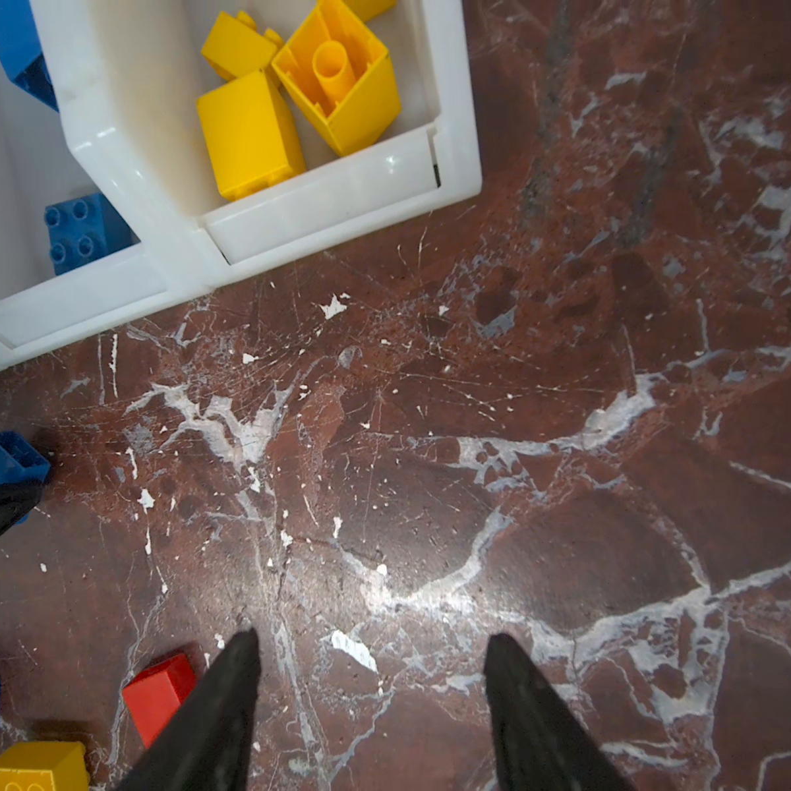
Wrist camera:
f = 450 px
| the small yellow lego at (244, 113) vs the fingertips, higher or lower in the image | higher |
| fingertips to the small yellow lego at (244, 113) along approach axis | 14.9 cm |
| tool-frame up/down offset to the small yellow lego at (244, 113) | up: 10.2 cm |
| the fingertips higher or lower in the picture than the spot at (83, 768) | higher |
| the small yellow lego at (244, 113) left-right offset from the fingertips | left: 4.7 cm |
